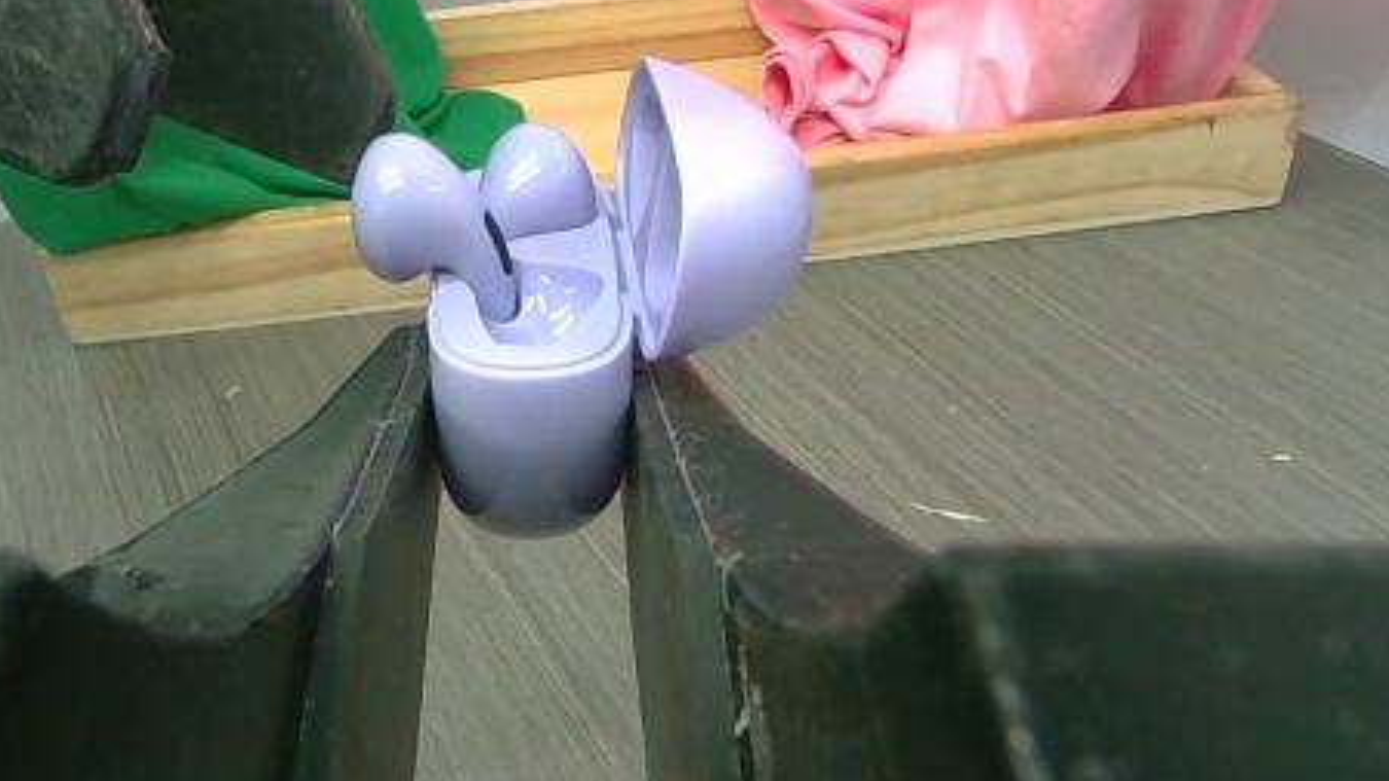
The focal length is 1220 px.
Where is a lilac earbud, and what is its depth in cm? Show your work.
Position in the image: (424, 220)
Endpoints: (352, 189), (505, 248)
Size in pixels = √((505 − 352)² + (248 − 189)²) = 164 px
Physical size ≈ 1.6 cm
Distance from the camera = focal length × physical size / size in pixels = 1220 × 1.6 / 164 = 11.9 cm
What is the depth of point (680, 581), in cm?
8.0
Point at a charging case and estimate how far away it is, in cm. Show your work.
Position in the image: (692, 251)
Endpoints: (445, 478), (762, 111)
Size in pixels = √((762 − 445)² + (478 − 111)²) = 485 px
Physical size ≈ 4.8 cm
Distance from the camera = focal length × physical size / size in pixels = 1220 × 4.8 / 485 = 12.1 cm
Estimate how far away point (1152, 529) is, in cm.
40.6
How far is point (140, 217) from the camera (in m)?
0.51
